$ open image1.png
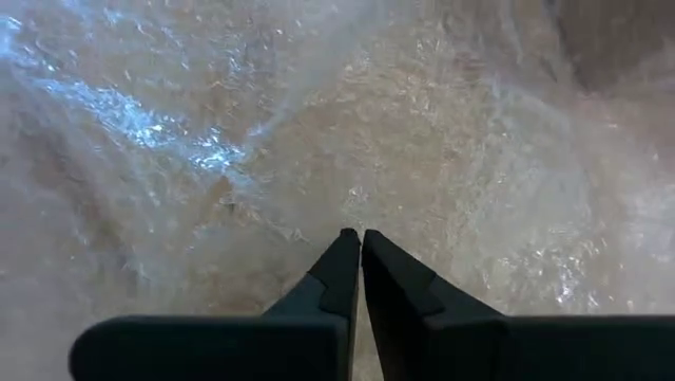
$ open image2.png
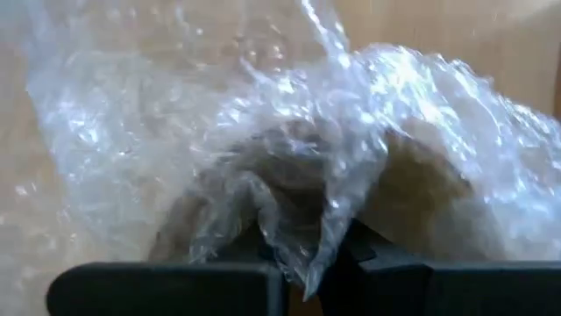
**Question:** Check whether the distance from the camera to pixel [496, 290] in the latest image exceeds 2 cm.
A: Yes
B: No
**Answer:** A

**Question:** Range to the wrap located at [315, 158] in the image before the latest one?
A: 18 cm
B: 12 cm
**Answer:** B

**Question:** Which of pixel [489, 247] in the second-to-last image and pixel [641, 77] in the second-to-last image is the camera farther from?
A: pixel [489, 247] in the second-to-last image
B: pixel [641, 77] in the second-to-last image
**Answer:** B

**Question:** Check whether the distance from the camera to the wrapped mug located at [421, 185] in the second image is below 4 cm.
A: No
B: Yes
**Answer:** A

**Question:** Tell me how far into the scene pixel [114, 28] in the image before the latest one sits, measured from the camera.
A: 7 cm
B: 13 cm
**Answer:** B

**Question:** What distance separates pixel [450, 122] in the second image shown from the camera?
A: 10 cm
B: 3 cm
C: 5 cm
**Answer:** A

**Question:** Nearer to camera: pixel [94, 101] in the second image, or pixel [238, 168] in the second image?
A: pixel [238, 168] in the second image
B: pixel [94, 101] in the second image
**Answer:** A

